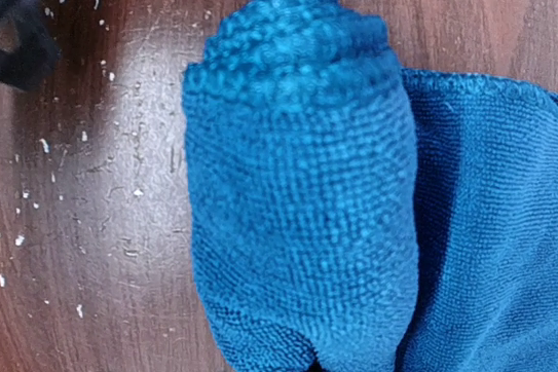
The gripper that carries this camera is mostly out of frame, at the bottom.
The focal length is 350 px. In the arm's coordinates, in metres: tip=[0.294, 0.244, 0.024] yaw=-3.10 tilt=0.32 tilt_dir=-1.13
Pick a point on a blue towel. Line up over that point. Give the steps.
Blue towel: pixel (301, 187)
Spot straight below the gripper: (280, 361)
Gap right in the image ≈ 0.008 m
Gap up in the image ≈ 0.057 m
Image right, in the arm's axes = (cos(yaw), sin(yaw)) = (cos(-3.10), sin(-3.10)) = (-0.999, -0.042)
Image up, in the arm's axes = (-sin(yaw), cos(yaw)) = (0.042, -0.999)
Move = gap right * image right + gap up * image up = 0.008 * (-0.999, -0.042) + 0.057 * (0.042, -0.999) = (-0.006, -0.057) m
New position = tip + move = (0.294, 0.244) + (-0.006, -0.057) = (0.288, 0.187) m
Distance to move = sqrt((-0.006)^2 + (-0.057)^2) = 0.057 m
Lined up already (within 0.02 m)? 0.057 >= 0.02, so no
